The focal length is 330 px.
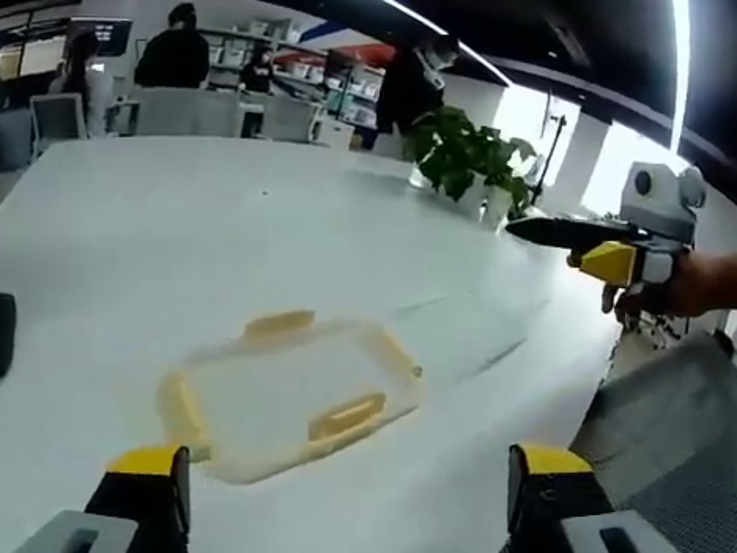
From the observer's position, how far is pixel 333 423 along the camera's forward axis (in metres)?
0.19

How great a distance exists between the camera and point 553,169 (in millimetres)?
5160

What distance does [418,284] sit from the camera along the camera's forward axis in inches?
17.50

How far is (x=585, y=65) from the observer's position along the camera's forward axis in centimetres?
366.4

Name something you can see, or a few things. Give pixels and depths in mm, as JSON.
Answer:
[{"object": "white table", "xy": [106, 243], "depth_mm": 308}, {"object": "container", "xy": [287, 397], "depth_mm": 225}, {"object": "plant", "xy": [473, 161], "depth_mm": 807}]

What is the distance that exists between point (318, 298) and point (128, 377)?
20.7 cm

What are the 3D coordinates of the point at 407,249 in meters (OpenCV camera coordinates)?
(0.063, -0.044, 0.545)

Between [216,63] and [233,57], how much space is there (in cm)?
30.9

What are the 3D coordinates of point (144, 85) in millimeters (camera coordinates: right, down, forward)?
(-1581, -1386, 1681)

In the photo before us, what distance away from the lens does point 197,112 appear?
1.19m

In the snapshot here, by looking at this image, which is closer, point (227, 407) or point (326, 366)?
point (227, 407)

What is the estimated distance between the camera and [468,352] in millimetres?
344

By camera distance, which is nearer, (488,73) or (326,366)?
(326,366)

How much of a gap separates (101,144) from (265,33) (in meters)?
5.23

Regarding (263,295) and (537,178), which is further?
(537,178)

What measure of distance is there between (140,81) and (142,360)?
8.309 feet

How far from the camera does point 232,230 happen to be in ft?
1.39

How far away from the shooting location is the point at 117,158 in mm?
593
